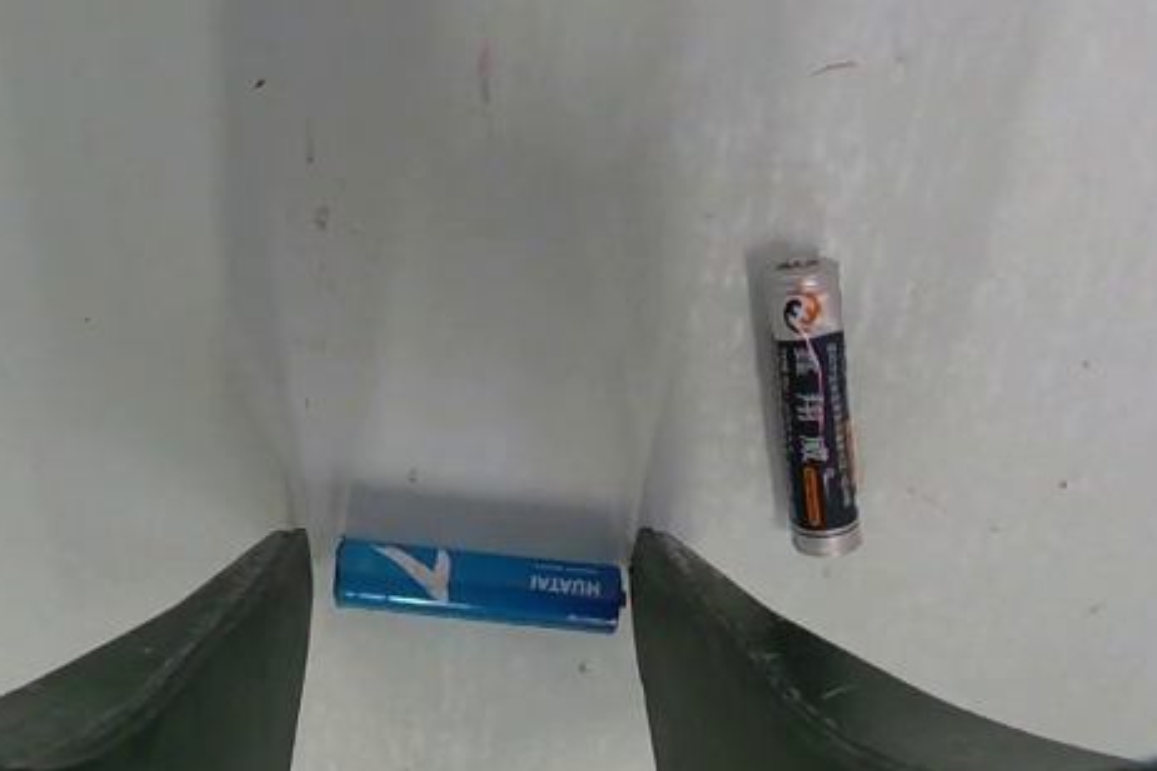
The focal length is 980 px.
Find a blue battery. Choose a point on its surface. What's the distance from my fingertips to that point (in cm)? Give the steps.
Where the fingertips would meet: at (468, 555), depth ~ 14.9 cm
Blue battery: at (396, 576), depth ~ 14.5 cm
Forward = object depth - fingertip depth = 14.5 - 14.9 = -0.4 cm
Right of the fingertips ~ -1.1 cm
Down from the fingertips ~ 0.3 cm
Total distance = sqrt(forward**2 + right**2 + down**2) = sqrt((-0.4)**2 + (-1.1)**2 + 0.3**2) = 1.2 cm
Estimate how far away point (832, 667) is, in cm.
9.2
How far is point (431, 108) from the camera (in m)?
0.131
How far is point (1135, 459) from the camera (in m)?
0.142
